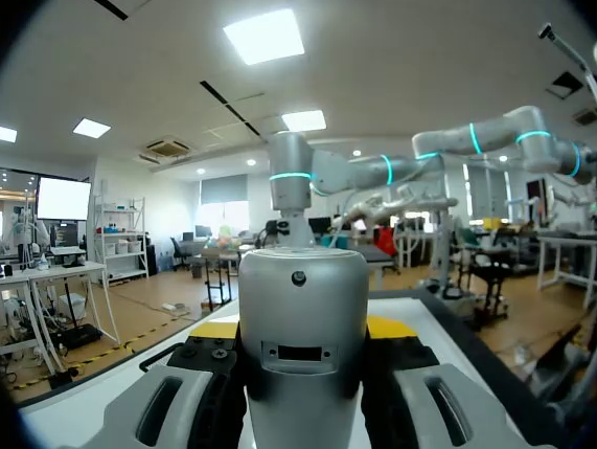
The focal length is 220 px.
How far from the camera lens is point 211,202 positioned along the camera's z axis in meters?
5.295

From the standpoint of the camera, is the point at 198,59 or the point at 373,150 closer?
the point at 198,59

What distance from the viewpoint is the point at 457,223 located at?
9.302 ft

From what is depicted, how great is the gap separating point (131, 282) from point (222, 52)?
425.3cm

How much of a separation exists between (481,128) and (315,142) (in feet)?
12.050

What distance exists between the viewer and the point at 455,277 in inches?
93.03

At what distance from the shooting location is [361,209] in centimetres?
165.5

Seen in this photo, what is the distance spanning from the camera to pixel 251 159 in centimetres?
465.7

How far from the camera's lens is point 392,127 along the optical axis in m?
3.263

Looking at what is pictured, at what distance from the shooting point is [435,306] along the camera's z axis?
20.29 inches

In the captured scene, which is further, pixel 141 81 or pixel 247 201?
pixel 247 201

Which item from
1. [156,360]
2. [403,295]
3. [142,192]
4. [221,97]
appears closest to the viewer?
[156,360]

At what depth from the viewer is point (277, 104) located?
2.643m

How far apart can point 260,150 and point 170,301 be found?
311.8cm

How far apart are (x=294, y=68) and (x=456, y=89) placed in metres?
2.039

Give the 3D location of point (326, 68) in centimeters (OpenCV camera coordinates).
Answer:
(28.3, -165.5, 191.7)

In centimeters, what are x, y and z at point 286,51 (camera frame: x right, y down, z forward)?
(-12.4, -158.9, 158.6)
